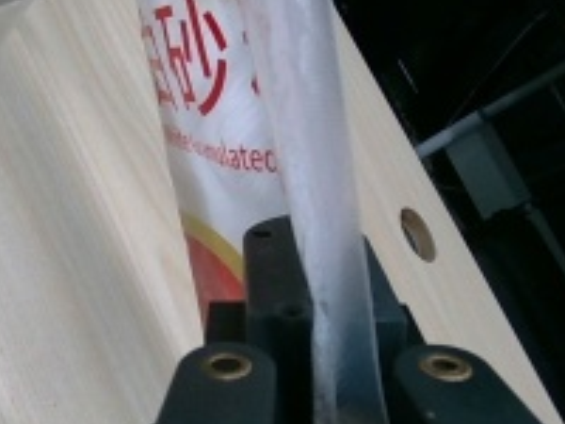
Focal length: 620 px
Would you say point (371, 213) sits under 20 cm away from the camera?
No.
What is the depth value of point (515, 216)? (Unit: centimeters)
123.5 cm.
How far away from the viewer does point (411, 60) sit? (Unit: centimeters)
198.4 cm.
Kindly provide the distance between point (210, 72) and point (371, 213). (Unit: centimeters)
34.8 cm.
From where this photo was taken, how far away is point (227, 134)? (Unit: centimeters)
13.1 cm.
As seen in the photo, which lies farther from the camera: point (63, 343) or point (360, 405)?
Point (63, 343).
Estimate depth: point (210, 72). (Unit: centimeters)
12.8 cm.
